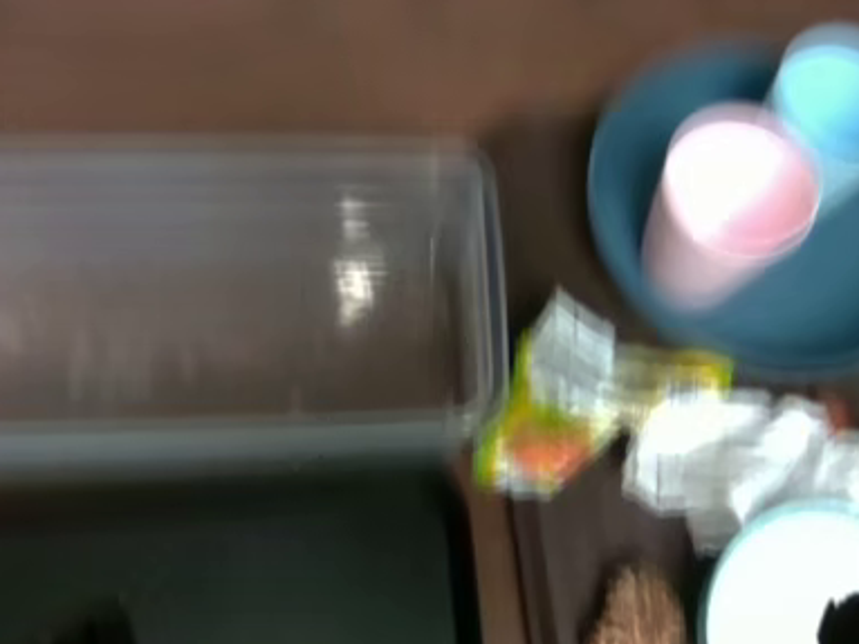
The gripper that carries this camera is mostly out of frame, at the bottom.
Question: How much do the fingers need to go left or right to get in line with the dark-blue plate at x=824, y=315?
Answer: 19.6 centimeters right

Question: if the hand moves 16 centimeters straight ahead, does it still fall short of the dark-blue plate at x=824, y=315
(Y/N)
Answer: Y

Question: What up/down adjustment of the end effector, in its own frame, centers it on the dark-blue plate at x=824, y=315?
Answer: 8.1 centimeters down

